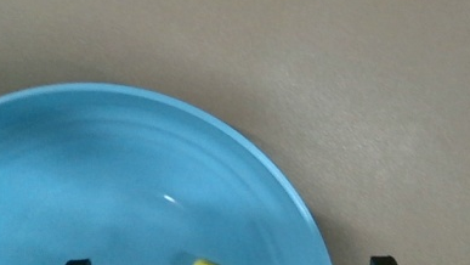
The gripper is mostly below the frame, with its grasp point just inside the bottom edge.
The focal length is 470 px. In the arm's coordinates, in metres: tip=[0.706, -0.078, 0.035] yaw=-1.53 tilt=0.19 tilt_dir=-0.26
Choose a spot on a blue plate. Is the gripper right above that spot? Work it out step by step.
Blue plate: pixel (119, 176)
Where the gripper would land: (232, 239)
Error right in the image ≈ -0.048 m
Error up in the image ≈ 0.027 m
Image right, in the arm's axes = (cos(yaw), sin(yaw)) = (cos(-1.53), sin(-1.53)) = (0.041, -0.999)
Image up, in the arm's axes = (-sin(yaw), cos(yaw)) = (0.999, 0.041)
Move = error right × image right + error up × image up = -0.048 × (0.041, -0.999) + 0.027 × (0.999, 0.041) = (0.025, 0.049) m
Target = tip + move = (0.706, -0.078) + (0.025, 0.049) = (0.731, -0.029) m
Distance to move = √(0.025² + 0.049²) = 0.055 m
Lined up (within 0.02 m)? 0.055 ≥ 0.02, so no
